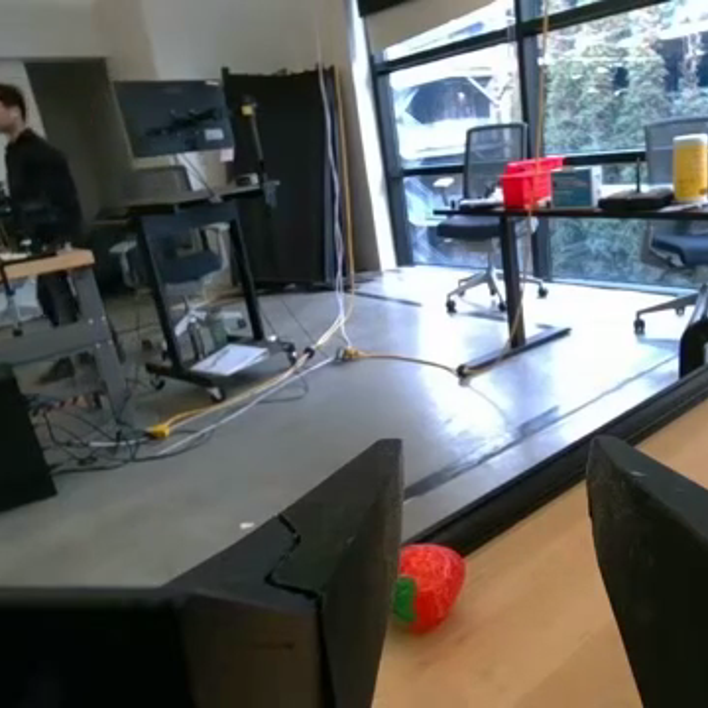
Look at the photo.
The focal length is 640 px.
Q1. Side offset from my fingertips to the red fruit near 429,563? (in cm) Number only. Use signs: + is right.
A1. -1.8

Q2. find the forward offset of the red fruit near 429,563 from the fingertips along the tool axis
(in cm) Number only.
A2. 18.2

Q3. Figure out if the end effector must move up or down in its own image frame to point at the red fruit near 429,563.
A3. down

